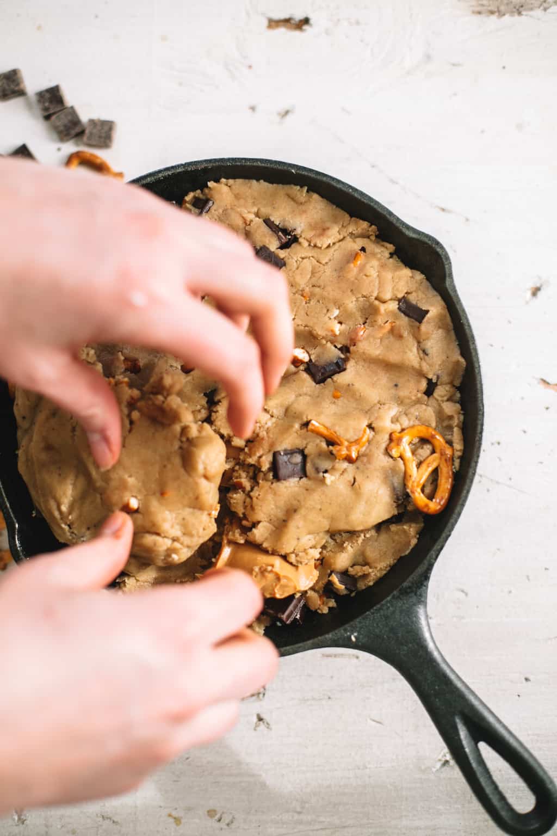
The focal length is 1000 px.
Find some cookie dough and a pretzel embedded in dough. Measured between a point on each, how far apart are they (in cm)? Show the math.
Cookie dough: pixel (280, 454), depth ≈ 43.2 cm
Pretzel embedded in dough: pixel (425, 467), depth ≈ 43.7 cm
Offset in the image plane ≈ 6.4 cm
Depth offset = 43.7 − 43.2 = 0.5 cm
Distance = √(offset in the image plane² + depth offset²) = √(6.4² + 0.5²) = 6.4 cm
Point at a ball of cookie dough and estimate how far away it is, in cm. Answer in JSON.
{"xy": [143, 465], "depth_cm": 42.1}
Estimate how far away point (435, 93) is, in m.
0.524
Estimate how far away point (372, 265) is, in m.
0.455
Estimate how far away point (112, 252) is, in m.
0.324
